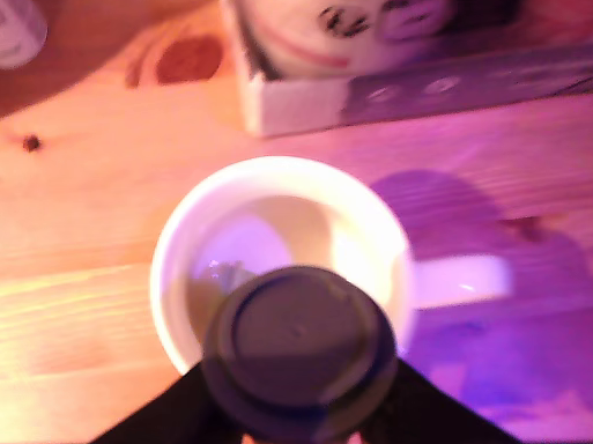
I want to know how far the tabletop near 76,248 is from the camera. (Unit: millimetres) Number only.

252

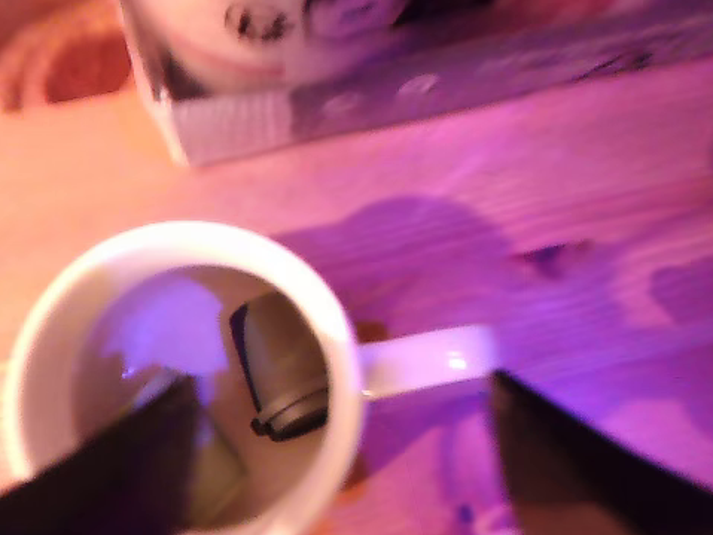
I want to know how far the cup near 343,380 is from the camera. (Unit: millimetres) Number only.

156

